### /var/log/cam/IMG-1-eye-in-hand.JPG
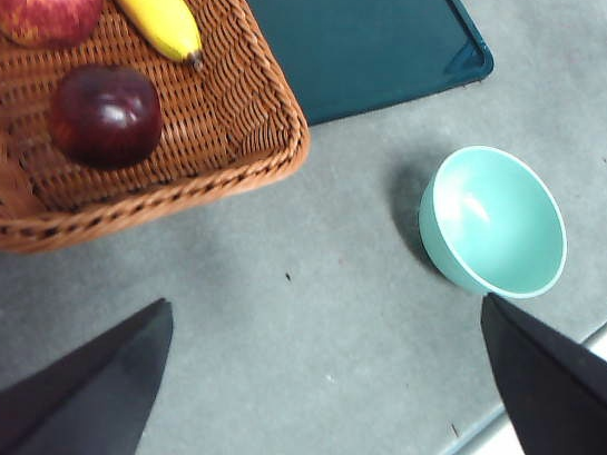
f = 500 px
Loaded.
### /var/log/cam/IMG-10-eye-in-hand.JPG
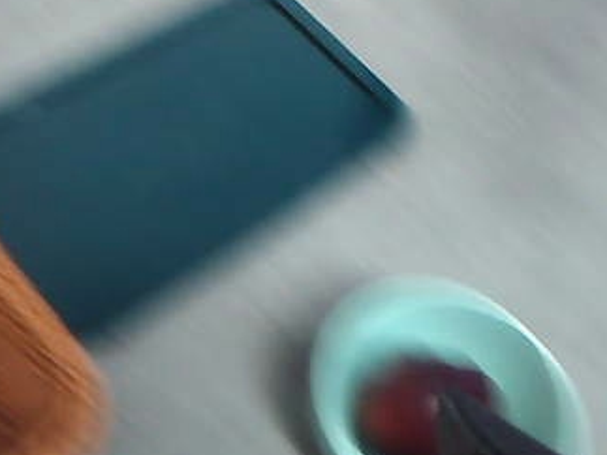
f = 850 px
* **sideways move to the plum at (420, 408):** 96 mm to the right
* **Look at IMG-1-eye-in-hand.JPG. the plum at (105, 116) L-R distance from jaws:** 124 mm to the left
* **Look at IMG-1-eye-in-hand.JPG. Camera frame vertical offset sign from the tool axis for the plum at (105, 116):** up
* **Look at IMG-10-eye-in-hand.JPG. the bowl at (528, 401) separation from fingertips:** 336 mm
